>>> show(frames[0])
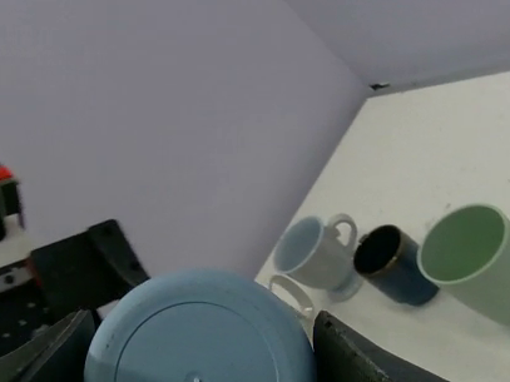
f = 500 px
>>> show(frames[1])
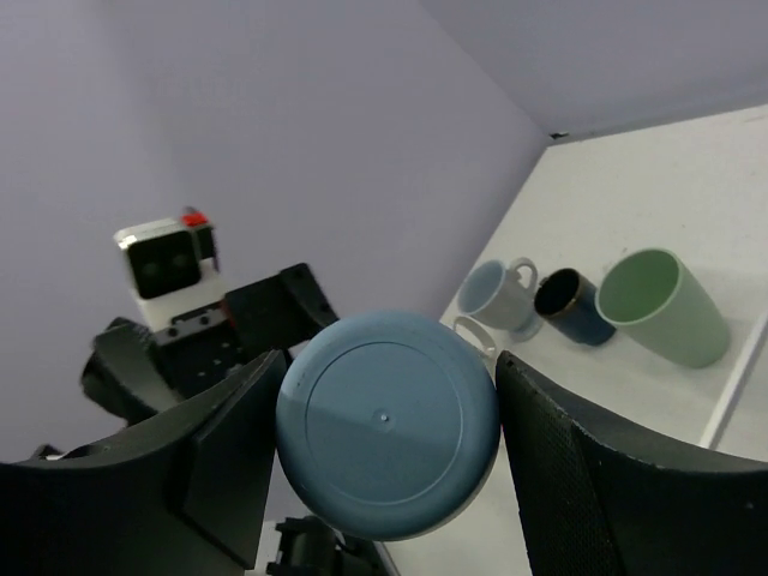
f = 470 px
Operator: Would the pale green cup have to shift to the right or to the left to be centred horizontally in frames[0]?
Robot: left
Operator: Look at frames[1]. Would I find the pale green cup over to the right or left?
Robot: right
